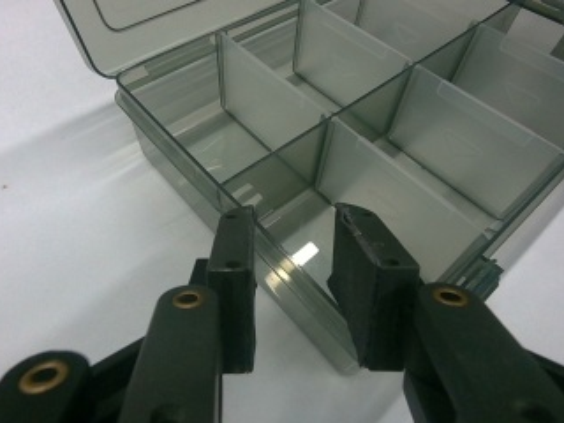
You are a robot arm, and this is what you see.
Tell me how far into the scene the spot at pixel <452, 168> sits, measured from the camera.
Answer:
16.8 cm.
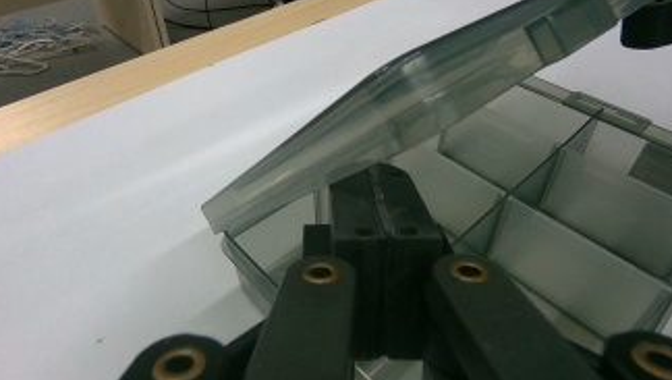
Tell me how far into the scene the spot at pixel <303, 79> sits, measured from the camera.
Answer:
33.1 cm.
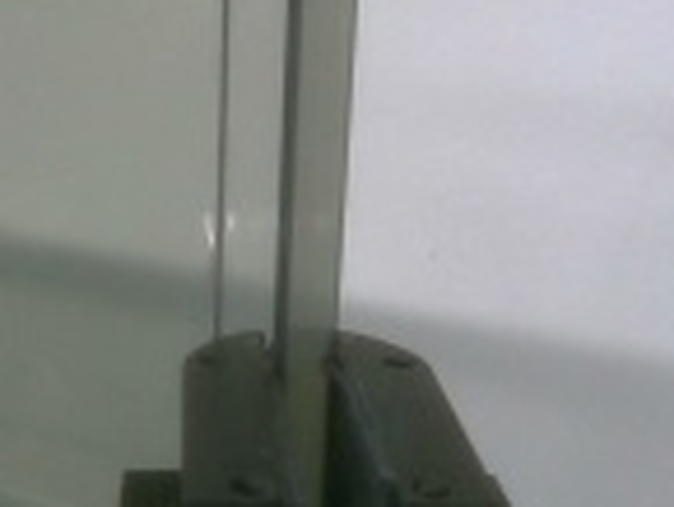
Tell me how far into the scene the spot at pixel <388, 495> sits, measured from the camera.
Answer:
7.8 cm.
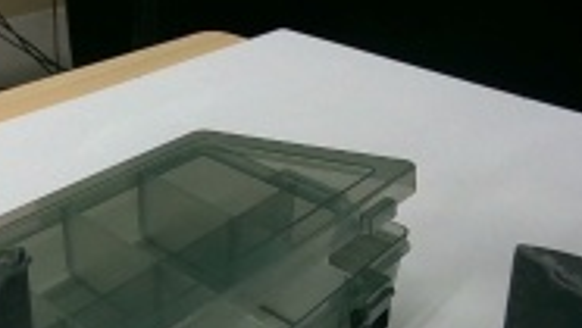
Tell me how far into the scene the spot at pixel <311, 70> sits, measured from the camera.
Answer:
61.9 cm.
